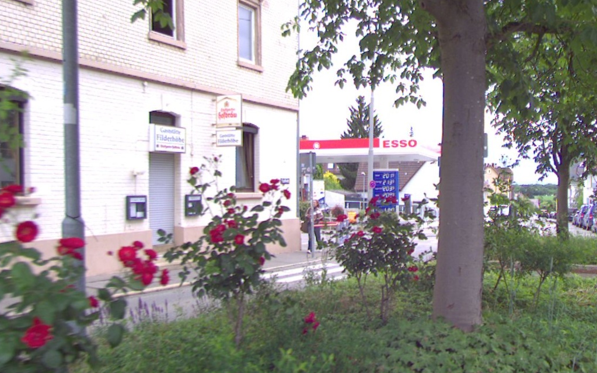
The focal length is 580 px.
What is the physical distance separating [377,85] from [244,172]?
386 inches

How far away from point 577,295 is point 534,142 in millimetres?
9338

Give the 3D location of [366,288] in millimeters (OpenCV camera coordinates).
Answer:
(832, 1181, 6898)

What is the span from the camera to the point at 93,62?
12.2 meters

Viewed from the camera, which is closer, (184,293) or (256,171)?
(184,293)

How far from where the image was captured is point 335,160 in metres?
46.7

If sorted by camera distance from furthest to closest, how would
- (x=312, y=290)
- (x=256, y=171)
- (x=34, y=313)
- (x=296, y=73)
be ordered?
(x=256, y=171), (x=34, y=313), (x=296, y=73), (x=312, y=290)

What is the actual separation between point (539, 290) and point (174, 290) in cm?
650

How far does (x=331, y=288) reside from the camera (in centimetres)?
714

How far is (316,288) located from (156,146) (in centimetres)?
763

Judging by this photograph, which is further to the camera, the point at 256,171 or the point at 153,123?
the point at 256,171

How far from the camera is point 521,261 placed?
19.0 feet

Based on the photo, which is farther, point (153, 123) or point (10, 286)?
point (153, 123)

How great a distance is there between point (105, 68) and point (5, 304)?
5132 millimetres

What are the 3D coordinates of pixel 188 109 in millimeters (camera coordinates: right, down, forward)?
(-2641, -1808, 14585)

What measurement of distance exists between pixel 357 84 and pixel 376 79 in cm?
54

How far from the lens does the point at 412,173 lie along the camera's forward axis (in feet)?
233

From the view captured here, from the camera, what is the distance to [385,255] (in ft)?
18.9

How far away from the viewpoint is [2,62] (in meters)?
10.7

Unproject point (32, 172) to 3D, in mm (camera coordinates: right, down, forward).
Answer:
(-4873, -239, 11275)

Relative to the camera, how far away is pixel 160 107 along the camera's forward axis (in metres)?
13.8

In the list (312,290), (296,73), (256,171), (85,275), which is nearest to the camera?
(85,275)

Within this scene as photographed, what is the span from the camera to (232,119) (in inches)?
586
